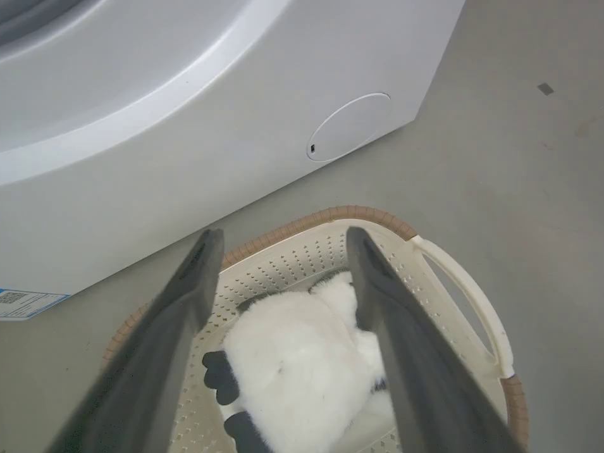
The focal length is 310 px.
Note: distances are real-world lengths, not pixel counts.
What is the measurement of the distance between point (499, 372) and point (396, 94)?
281 mm

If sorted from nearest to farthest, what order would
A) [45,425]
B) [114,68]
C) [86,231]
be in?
[114,68] < [86,231] < [45,425]

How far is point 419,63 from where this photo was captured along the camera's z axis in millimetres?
309

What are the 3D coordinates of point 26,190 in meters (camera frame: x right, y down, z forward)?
(-0.219, -0.029, 0.230)

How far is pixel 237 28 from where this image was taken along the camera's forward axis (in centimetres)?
20.9

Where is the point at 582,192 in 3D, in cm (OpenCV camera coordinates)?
(38.1, -4.7, 41.9)

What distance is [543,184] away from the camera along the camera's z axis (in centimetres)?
42.9

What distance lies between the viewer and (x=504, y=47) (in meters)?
0.509

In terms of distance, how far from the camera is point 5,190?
0.221 m

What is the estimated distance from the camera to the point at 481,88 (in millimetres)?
487

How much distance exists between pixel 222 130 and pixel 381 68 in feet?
0.529

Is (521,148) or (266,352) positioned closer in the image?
(266,352)

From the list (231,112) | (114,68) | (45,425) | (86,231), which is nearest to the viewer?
(114,68)

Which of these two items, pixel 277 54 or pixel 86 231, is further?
pixel 86 231

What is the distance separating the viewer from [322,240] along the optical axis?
317 millimetres

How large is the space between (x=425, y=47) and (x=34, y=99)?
32.3 cm

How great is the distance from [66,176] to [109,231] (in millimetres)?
109

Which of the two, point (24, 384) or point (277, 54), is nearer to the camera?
point (277, 54)

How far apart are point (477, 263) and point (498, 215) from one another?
76 mm

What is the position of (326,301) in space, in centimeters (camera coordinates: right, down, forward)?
(2.2, 7.4, 30.8)

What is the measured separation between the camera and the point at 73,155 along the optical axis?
0.226 m

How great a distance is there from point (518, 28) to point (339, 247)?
525 millimetres

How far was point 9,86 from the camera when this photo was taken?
180 mm
